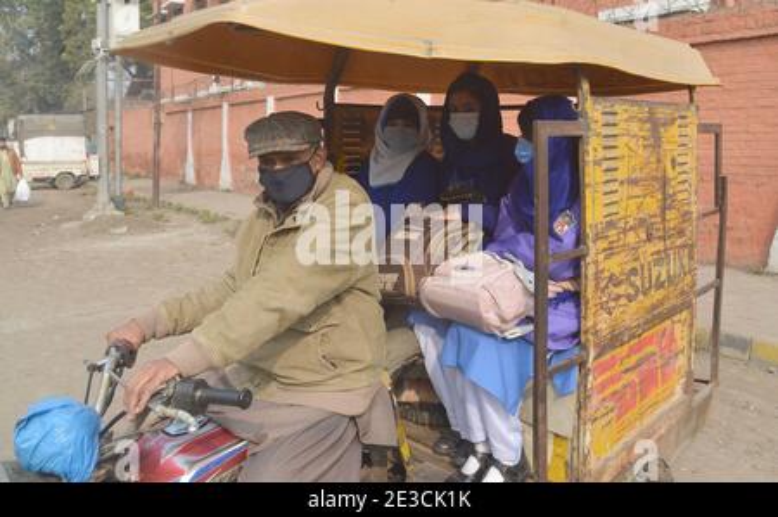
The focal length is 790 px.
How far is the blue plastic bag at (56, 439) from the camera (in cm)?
204.9
